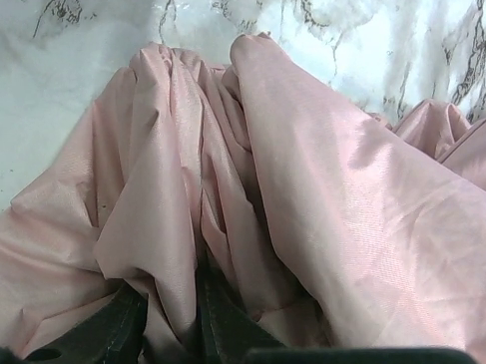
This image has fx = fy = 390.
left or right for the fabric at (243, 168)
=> Right
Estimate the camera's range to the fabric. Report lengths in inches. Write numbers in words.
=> Four inches
